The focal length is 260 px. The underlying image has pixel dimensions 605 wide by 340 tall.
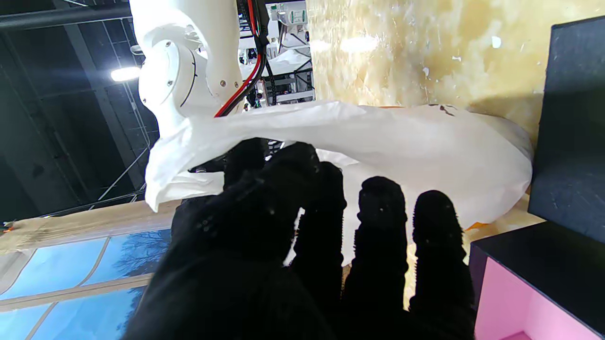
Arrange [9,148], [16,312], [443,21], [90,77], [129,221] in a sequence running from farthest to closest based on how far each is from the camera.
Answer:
[90,77], [9,148], [129,221], [16,312], [443,21]

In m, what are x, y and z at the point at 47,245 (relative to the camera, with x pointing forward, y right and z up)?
(0.918, -0.913, -0.257)

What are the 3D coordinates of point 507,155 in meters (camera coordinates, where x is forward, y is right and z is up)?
(0.180, 0.145, 0.013)

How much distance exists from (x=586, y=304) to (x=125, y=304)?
791 mm

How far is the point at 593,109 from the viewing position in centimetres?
14.6

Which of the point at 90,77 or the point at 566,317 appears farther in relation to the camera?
the point at 90,77

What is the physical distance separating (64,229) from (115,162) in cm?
351.4

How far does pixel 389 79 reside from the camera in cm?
39.7

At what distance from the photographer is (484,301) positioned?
21.5 centimetres

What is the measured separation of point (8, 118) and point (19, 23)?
10.992ft

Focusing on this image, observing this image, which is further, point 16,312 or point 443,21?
point 16,312

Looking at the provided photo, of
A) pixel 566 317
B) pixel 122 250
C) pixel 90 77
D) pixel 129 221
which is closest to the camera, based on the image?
pixel 566 317

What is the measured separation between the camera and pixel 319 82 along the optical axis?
2.492 feet

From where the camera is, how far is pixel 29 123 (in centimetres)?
299.5

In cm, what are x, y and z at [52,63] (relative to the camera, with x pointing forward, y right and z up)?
(318.5, -310.8, 139.7)

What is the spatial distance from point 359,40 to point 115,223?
1.098 m

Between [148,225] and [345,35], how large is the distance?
942 mm

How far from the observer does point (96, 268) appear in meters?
0.768

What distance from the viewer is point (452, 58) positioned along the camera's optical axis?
27.2cm

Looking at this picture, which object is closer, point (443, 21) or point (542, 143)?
point (542, 143)

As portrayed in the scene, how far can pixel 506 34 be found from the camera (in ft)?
0.692

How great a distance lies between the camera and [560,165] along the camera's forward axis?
0.555 ft

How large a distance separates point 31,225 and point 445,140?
1544 mm
